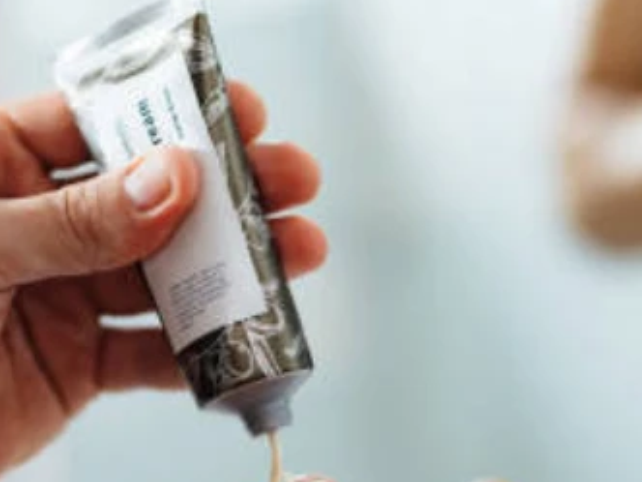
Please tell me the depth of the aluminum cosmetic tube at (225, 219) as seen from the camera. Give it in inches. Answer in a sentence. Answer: Seen from the camera, the aluminum cosmetic tube at (225, 219) lies at a depth of 22.2 inches.
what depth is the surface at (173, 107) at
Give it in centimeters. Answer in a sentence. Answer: The distance from the camera to the surface at (173, 107) is 56.5 centimeters.
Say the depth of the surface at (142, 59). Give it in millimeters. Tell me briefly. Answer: The surface at (142, 59) sits 573 millimeters from the camera.
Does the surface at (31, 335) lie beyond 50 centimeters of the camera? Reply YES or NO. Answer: YES.
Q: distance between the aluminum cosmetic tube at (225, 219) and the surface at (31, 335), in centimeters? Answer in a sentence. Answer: The direct distance between the aluminum cosmetic tube at (225, 219) and the surface at (31, 335) works out to 11.0 centimeters.
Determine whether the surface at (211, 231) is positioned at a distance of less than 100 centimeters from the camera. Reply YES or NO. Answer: YES.
